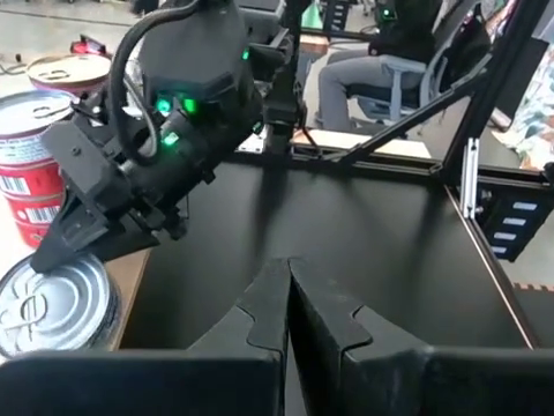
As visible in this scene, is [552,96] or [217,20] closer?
[217,20]

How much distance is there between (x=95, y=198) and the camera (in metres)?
0.204

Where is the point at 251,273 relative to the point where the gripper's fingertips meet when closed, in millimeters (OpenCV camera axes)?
(-43, 75, 433)

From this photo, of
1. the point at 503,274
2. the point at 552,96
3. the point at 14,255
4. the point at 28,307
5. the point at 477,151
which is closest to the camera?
the point at 28,307

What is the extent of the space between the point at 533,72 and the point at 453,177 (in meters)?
2.712

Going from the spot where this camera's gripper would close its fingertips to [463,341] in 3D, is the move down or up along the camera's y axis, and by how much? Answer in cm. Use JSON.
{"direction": "down", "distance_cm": 15.4}

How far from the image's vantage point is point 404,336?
64mm

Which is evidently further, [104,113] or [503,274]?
[503,274]

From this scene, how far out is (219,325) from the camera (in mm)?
66

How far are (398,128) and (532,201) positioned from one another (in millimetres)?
330

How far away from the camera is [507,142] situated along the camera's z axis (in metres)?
3.007

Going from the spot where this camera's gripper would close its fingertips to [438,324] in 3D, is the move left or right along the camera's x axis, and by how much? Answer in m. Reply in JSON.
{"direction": "right", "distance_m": 0.212}

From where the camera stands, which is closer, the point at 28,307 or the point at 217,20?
the point at 217,20

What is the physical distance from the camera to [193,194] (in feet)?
2.214

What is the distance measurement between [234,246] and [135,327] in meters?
0.191

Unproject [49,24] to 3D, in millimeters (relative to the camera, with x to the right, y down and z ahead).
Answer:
(-2427, -1948, 3824)

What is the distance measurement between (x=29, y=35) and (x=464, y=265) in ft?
14.368

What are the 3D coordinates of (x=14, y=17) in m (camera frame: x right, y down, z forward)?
(-2.851, -2.062, 3.875)

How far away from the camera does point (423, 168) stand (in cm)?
81.8

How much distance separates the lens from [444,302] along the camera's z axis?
54.3 cm

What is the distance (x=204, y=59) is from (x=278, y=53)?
0.092m

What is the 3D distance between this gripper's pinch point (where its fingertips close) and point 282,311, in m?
0.038

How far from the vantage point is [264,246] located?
0.590 metres

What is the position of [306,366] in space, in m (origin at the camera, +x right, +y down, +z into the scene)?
(0.006, 0.035, 0.083)

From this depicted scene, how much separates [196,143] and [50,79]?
0.686 feet

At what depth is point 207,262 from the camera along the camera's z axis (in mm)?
549

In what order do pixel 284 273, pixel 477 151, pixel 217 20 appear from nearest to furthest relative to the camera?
pixel 284 273 < pixel 217 20 < pixel 477 151
